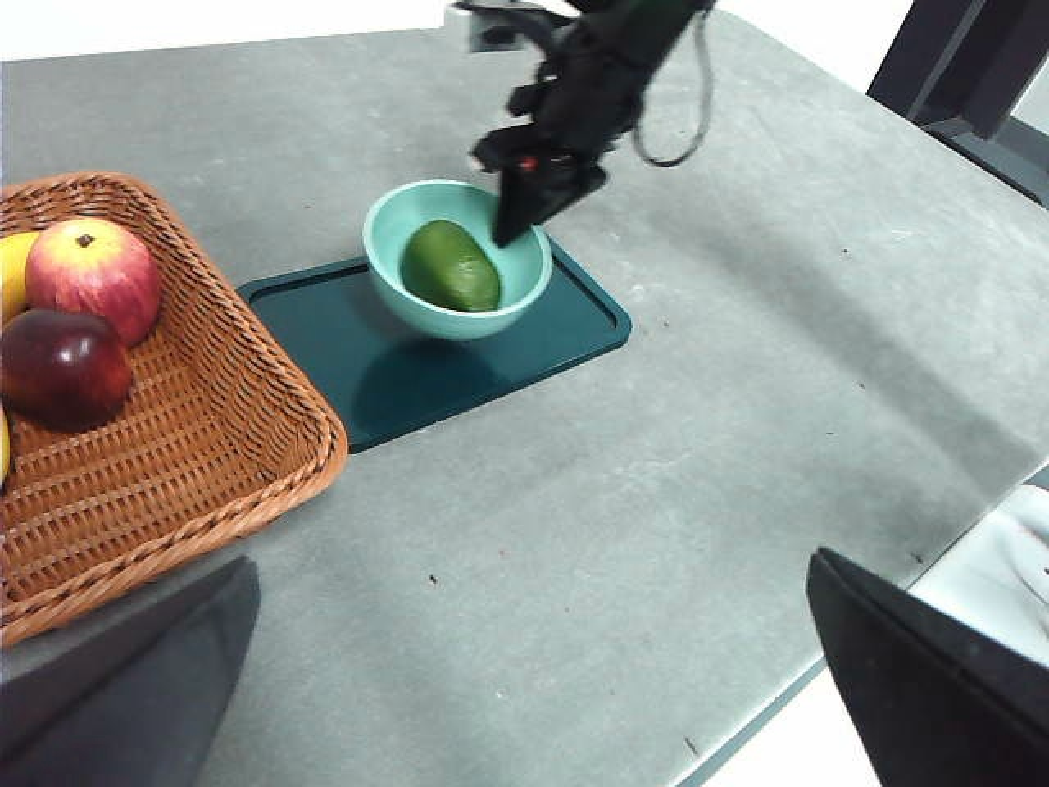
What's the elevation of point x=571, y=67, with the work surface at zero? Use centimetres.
19.1 cm

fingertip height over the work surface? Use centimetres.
26.9 cm

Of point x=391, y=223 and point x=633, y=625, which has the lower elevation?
point x=633, y=625

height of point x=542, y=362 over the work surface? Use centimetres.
0.0 cm

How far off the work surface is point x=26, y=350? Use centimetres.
6.7 cm

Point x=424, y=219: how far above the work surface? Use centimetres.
6.5 cm

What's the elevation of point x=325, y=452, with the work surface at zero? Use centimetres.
6.3 cm

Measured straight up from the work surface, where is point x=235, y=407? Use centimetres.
2.5 cm

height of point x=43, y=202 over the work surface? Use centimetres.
5.6 cm

